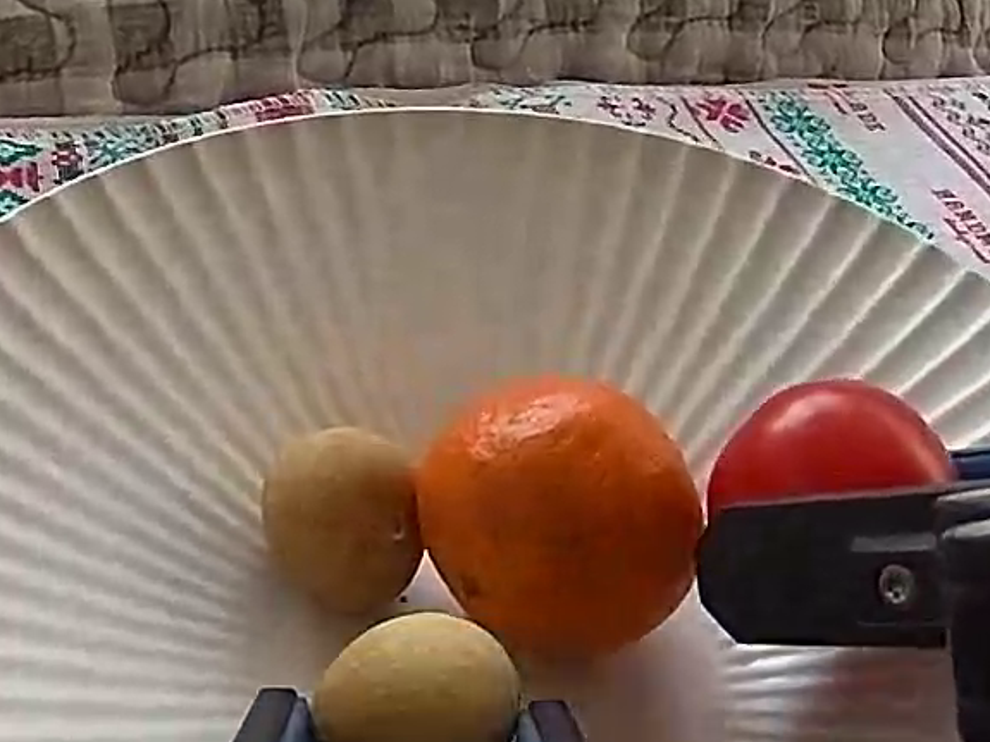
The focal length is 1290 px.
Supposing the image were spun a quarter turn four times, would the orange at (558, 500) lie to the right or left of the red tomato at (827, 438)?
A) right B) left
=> B
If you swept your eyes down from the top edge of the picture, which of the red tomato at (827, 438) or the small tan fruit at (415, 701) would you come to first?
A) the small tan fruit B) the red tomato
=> B
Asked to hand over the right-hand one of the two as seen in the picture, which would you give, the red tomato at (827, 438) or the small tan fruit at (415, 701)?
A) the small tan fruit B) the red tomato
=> B
